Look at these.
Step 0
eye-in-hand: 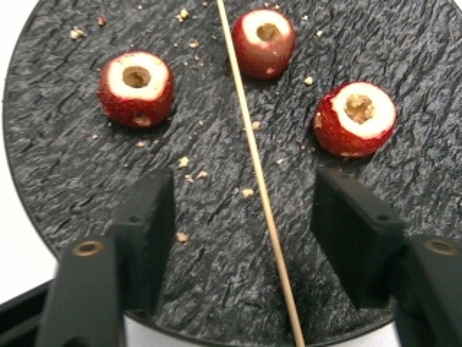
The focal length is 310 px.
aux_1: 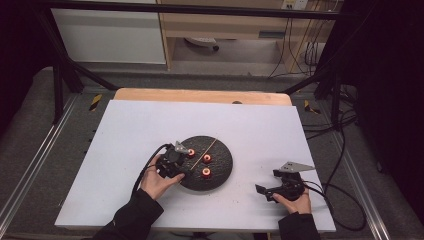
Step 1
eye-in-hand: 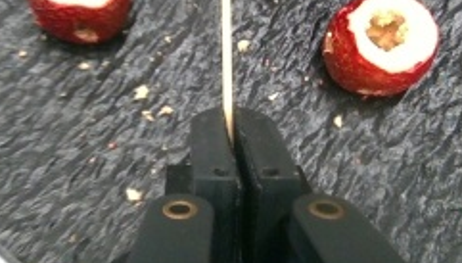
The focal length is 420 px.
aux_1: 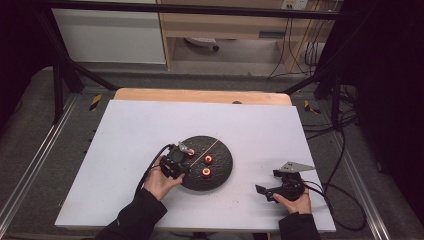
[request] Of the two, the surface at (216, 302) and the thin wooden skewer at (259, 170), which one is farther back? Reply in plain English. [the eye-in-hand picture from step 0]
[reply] Depth comparison of the surface at (216, 302) and the thin wooden skewer at (259, 170): the farther is the thin wooden skewer at (259, 170).
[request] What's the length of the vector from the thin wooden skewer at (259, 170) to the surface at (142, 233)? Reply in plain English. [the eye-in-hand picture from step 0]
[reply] From the thin wooden skewer at (259, 170) to the surface at (142, 233) it is 7.3 centimeters.
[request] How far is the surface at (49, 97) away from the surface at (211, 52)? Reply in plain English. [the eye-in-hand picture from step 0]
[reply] The 3D distance between the surface at (49, 97) and the surface at (211, 52) comes to 7.6 centimeters.
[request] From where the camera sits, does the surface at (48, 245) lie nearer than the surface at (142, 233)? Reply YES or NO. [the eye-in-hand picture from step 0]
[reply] NO
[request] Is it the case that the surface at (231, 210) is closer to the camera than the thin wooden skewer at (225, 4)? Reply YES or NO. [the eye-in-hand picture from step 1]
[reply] YES
